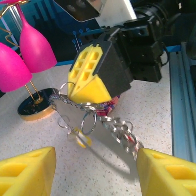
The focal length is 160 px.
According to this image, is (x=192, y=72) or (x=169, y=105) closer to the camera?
(x=169, y=105)

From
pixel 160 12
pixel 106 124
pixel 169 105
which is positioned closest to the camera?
pixel 106 124

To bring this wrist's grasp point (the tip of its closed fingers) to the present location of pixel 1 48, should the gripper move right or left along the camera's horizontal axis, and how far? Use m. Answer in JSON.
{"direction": "left", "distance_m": 0.207}

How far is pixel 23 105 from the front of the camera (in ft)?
1.78

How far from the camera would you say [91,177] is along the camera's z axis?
294 mm

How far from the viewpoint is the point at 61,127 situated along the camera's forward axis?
42.9 cm

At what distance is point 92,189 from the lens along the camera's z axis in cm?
27.6

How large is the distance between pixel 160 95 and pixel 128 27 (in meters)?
0.30

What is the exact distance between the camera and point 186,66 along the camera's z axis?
499 mm

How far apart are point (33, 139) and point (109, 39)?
14.28 inches

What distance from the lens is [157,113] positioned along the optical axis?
37.7 centimetres

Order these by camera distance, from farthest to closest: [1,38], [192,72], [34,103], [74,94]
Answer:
1. [1,38]
2. [34,103]
3. [192,72]
4. [74,94]

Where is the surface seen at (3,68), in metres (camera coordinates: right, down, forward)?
(-0.206, -0.065, 0.337)

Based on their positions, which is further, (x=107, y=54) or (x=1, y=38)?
(x=1, y=38)

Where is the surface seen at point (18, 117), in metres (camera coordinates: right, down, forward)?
(-0.270, 0.067, 0.532)

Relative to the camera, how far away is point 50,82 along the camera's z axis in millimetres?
692

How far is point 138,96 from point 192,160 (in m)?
0.21

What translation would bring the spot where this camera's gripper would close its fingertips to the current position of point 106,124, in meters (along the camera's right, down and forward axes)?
(0.009, -0.011, 0.043)

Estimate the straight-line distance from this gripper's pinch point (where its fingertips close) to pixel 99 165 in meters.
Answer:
0.24

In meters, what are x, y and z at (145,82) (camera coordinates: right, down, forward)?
(0.144, -0.047, 0.491)

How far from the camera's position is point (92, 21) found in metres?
0.70

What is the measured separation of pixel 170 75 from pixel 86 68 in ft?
1.31

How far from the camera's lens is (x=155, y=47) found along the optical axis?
15.8cm

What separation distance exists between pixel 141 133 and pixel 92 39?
23.2cm

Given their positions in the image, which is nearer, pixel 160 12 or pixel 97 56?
pixel 97 56

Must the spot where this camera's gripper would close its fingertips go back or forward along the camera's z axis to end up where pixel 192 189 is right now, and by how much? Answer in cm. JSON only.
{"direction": "back", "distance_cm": 3.3}
